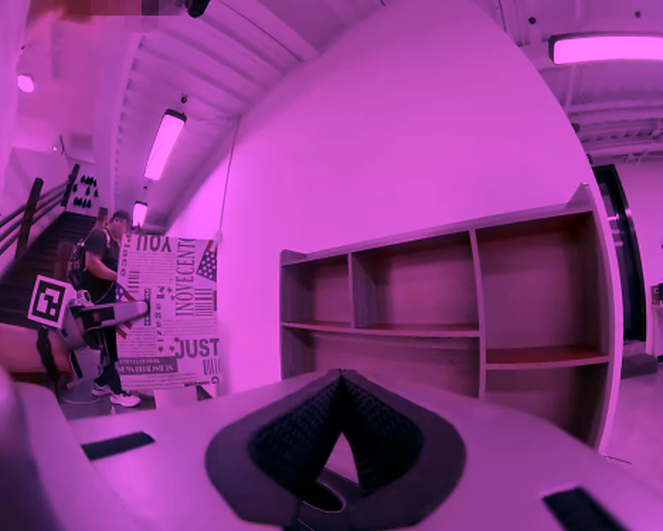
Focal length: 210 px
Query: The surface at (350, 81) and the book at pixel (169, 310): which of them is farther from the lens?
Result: the surface at (350, 81)
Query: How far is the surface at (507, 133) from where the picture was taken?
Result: 17.6 inches
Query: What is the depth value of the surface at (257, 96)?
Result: 65.8 inches
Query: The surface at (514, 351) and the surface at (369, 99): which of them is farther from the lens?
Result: the surface at (369, 99)
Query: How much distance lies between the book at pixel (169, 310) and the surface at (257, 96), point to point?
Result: 86.5 inches
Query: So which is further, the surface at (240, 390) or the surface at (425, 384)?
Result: the surface at (240, 390)
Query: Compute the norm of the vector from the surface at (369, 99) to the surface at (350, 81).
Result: 9.2 inches
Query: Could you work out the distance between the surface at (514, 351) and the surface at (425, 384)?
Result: 10.0 inches
